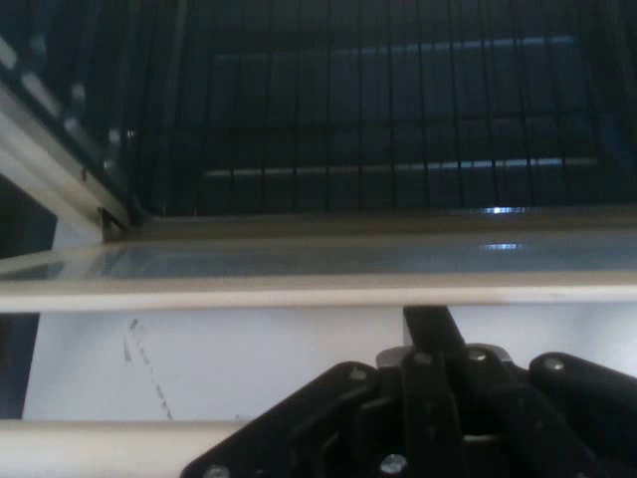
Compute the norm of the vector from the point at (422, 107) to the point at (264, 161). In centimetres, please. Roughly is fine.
It's about 13 centimetres.
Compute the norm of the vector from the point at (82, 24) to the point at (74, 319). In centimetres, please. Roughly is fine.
It's about 21 centimetres.
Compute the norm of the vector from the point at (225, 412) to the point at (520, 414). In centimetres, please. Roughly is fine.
It's about 33 centimetres.
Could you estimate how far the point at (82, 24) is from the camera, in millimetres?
Around 373 millimetres.
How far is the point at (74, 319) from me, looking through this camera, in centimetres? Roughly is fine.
The camera is 45 centimetres from the point at (74, 319).
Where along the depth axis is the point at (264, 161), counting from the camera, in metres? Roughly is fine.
0.47 metres, roughly.
